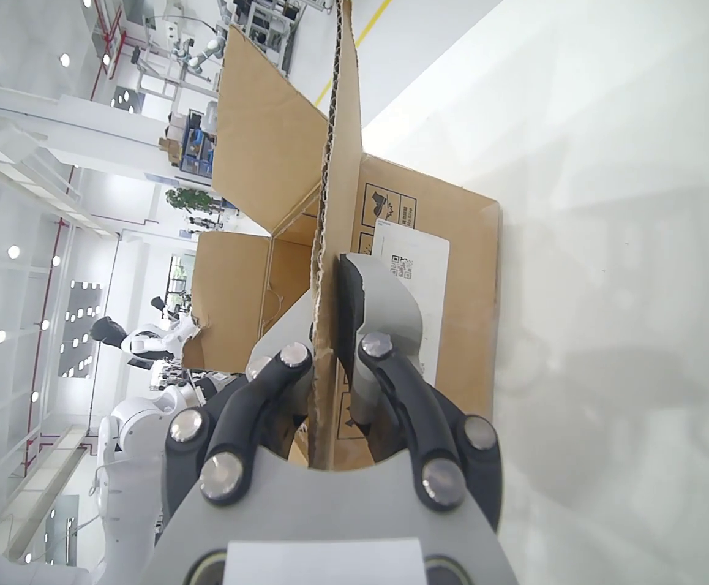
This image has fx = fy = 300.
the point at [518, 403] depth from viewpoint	0.26 metres
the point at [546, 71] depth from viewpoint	0.25 metres
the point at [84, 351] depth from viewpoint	6.69 metres
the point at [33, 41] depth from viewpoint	3.88 metres
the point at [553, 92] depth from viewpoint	0.25 metres
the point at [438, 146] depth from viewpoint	0.38 metres
